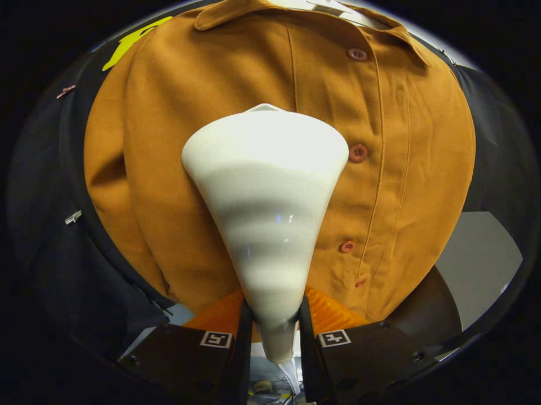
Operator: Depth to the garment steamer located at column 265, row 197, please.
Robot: Close to 9.4 centimeters.
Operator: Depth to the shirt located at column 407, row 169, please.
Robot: Close to 12.4 centimeters.
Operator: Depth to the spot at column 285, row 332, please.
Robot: Close to 9.7 centimeters.
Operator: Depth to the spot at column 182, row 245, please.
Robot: Close to 13.8 centimeters.
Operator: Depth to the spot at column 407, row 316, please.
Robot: Close to 19.5 centimeters.
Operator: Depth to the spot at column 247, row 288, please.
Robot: Close to 10.4 centimeters.
